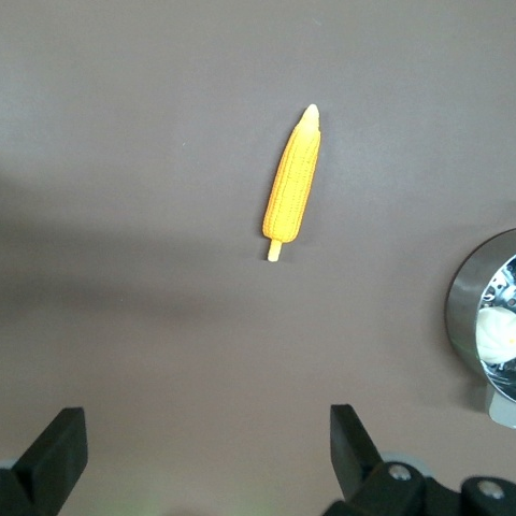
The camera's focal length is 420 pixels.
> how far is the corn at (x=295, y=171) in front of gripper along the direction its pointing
385mm ahead.
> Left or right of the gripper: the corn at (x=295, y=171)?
Right!
